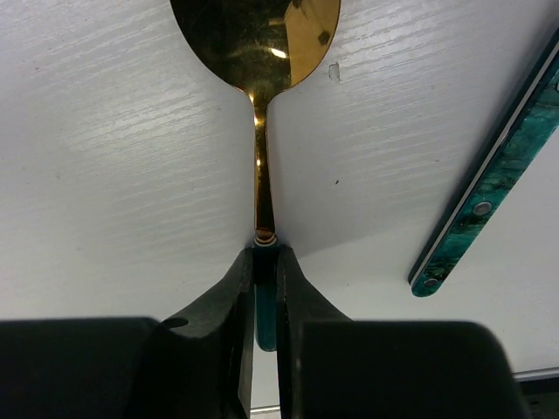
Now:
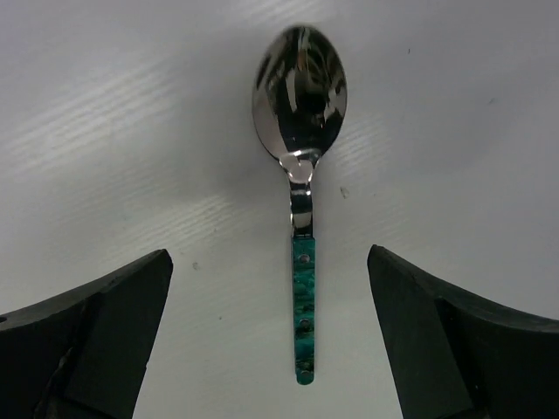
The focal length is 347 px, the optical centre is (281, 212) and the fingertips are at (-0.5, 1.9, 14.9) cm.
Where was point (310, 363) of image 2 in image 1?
[446, 269]
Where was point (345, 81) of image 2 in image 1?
out of view
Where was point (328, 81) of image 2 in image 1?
out of view
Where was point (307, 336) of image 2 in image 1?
[469, 230]
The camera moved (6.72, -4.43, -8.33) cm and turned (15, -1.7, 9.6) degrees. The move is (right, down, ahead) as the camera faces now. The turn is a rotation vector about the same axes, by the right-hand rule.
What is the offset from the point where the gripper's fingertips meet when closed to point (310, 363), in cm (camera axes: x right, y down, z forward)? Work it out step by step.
Same point in image 1: (446, 269)
Lens distortion: small
Corrected for the turn = (446, 269) rotated by (-15, 1.7, -9.6) degrees = (487, 337)
Disparity in x = 487 − 310 = 177 px
Pixels from centre = 487 − 281 = 206 px
Depth = (focal length × move right − pixels from centre × move ahead) ÷ disparity = (347 × 6.72 − 206 × (-8.33)) ÷ 177 = (2331.84 − (-1715.98)) ÷ 177 = 4047.82 ÷ 177 = 22.9 cm
Right of the camera = (x − centre x) × depth ÷ focal length = (310 − 281) × 22.9 ÷ 347 = 1.9 cm
Down from the camera = (y − centre y) × depth ÷ focal length = (363 − 212) × 22.9 ÷ 347 = 10.0 cm
Offset = (right, down, depth) − fingertips = (1.9, 10.0, 22.9) − (-0.5, 1.9, 14.9) = (2.4, 8.1, 8.0) cm
Between the fingers? no
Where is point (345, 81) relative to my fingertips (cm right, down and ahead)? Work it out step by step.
Same point in image 1: out of view, so can't triangulate
Depth ≈ 14.4 cm
Right of the camera = (x − centre x) × depth ÷ focal length = (345 − 281) × 14.4 ÷ 347 = 2.7 cm
Down from the camera = (y − centre y) × depth ÷ focal length = (81 − 212) × 14.4 ÷ 347 = -5.4 cm
Offset = (right, down, depth) − fingertips = (2.7, -5.4, 14.4) − (-0.5, 1.9, 14.9) = (3.2, -7.3, -0.5) cm
Between the fingers? no
